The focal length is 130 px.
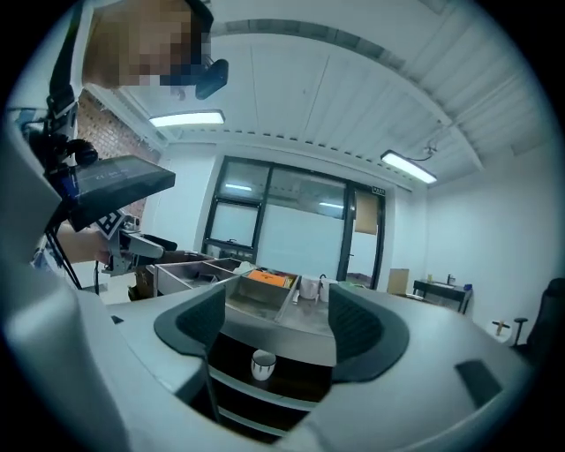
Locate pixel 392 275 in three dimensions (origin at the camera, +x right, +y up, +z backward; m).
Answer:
(2.216, -1.059, -2.070)

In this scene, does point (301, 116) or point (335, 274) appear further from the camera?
point (335, 274)

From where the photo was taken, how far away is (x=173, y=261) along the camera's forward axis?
2.226 feet

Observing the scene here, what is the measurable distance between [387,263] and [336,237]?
1.228m

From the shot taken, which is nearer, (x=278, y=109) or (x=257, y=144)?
(x=278, y=109)

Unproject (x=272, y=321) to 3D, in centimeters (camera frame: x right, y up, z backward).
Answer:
(-1.7, -20.5, -23.7)

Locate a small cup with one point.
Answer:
[262,362]

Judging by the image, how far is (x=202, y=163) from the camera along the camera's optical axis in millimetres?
2141

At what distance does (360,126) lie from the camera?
4.923ft

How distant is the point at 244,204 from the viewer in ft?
7.866

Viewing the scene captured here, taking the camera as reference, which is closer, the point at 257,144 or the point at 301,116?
the point at 301,116

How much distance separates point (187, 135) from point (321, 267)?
3737mm

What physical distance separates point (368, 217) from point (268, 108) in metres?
2.731

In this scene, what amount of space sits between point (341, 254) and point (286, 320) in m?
2.431

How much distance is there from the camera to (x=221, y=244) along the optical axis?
227.5 cm

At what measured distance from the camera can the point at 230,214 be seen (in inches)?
94.52

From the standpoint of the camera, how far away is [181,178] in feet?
6.847

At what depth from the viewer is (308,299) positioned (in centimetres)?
53.9
